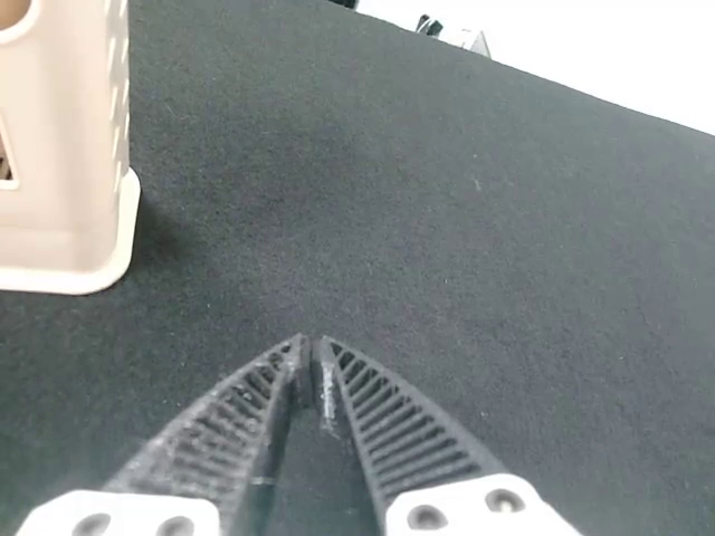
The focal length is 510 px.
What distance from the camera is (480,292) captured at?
0.243 metres

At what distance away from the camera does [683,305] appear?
0.924 ft

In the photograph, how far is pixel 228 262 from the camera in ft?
0.693

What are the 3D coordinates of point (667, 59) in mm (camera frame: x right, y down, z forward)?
(489, -311, 785)

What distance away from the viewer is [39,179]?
0.142 meters

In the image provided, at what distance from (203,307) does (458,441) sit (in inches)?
5.14

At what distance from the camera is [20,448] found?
15.4 cm

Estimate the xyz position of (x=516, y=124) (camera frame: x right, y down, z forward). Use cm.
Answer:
(10.9, -8.9, 33.4)

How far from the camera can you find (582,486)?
7.93 inches

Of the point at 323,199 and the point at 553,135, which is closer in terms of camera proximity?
the point at 323,199

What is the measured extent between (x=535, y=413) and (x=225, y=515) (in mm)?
169

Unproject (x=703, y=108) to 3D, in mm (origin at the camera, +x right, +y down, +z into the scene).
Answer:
(542, -234, 780)

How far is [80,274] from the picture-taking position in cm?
18.1

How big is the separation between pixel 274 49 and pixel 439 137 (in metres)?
0.112

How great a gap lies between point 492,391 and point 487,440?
2.1cm

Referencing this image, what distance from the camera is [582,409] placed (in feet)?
0.729

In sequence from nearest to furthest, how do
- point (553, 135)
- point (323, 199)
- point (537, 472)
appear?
point (537, 472) < point (323, 199) < point (553, 135)

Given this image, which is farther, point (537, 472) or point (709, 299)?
point (709, 299)

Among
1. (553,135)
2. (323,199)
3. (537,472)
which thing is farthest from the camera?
(553,135)

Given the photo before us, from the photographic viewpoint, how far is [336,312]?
21.3cm

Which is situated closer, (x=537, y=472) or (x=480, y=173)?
(x=537, y=472)

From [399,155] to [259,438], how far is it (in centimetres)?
21.3

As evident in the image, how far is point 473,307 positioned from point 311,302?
0.078 meters
